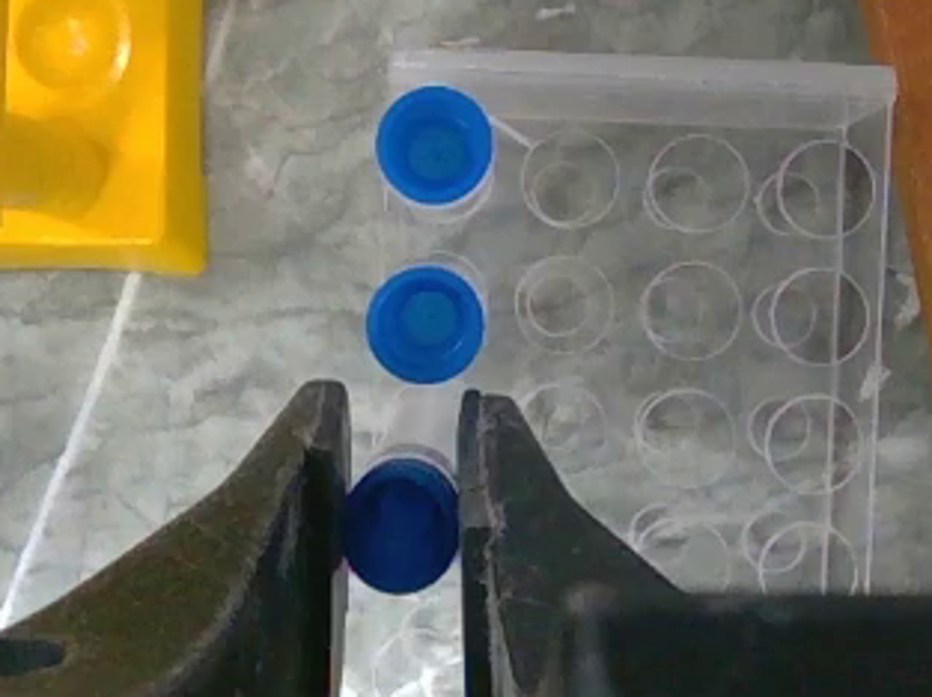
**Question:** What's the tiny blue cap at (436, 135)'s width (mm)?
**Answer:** It measures about 12 mm.

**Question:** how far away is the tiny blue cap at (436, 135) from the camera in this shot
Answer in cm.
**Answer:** The depth is 13.8 cm.

